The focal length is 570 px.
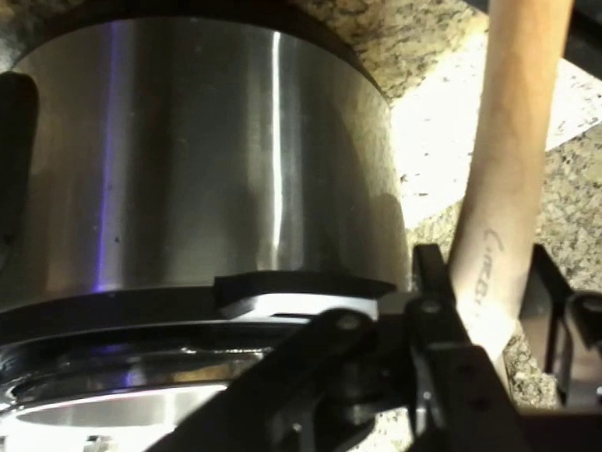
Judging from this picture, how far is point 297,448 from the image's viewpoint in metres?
0.100

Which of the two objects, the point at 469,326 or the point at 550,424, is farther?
the point at 469,326

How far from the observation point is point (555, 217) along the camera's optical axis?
0.470 metres

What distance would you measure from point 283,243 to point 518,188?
0.413ft

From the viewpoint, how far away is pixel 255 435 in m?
0.090

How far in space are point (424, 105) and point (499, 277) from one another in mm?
298

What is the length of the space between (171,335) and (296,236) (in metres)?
0.065

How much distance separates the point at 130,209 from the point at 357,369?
0.521 ft

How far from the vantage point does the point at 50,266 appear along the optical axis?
0.244m

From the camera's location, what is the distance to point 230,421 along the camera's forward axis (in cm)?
9.3

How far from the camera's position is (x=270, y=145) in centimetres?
26.7

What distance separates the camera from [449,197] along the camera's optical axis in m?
0.566

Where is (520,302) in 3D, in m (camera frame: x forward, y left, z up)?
(0.153, -0.061, -0.021)

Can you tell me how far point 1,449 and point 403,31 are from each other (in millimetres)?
1355

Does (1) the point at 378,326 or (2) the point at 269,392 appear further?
(1) the point at 378,326

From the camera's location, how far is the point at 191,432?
0.092 meters

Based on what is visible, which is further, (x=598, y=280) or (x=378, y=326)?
(x=598, y=280)

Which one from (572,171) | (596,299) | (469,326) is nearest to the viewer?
(596,299)

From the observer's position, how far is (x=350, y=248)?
10.59 inches

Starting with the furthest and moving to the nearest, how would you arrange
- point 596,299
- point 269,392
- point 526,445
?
1. point 596,299
2. point 269,392
3. point 526,445

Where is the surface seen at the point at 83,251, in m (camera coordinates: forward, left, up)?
(0.242, 0.085, -0.010)

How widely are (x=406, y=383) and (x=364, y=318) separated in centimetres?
1.6

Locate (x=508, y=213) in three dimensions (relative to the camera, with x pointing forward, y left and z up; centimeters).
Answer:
(14.3, -5.4, 0.3)
